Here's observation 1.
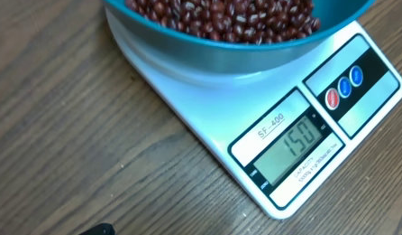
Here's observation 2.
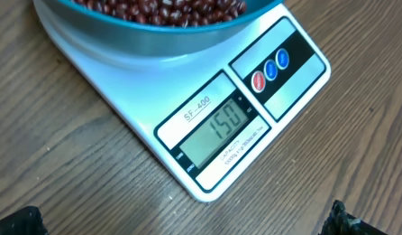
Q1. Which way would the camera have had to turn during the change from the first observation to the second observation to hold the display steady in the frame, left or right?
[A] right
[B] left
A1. B

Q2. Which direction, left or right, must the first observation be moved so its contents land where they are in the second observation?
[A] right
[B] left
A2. B

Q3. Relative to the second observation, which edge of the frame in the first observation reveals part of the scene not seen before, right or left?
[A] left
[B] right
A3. A

